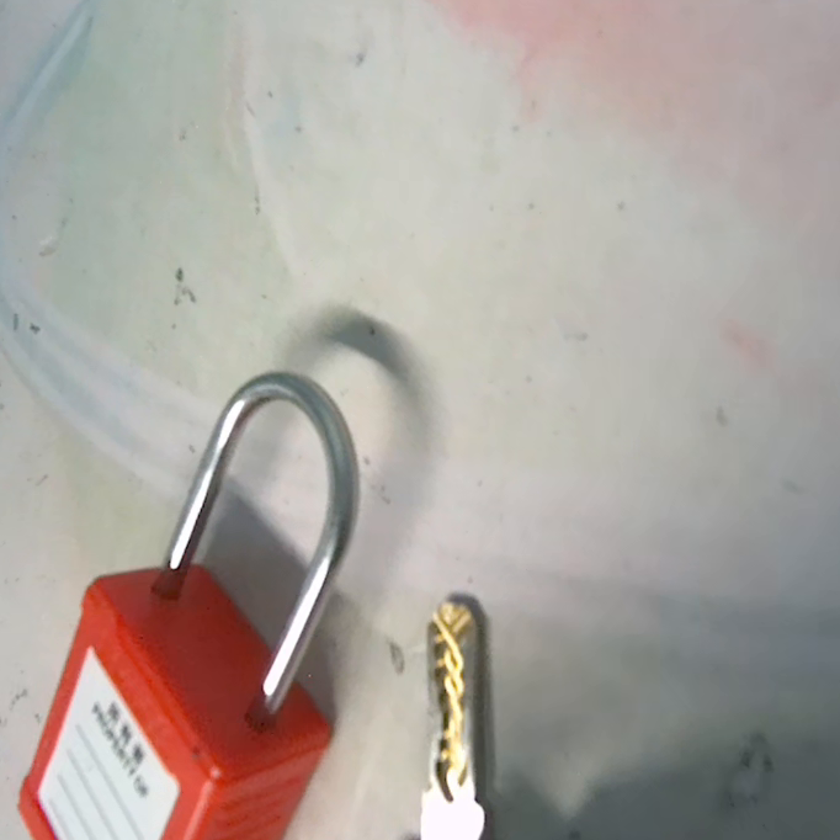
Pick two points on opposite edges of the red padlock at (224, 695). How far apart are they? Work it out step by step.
Physical size ≈ 4.2 cm
Opposite edges: (71, 645), (329, 730)
Size in the image = √((329 - 71)² + (730 - 645)²) = 272 px
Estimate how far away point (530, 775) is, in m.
0.101
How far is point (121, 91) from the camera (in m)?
0.160
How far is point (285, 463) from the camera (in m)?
0.129
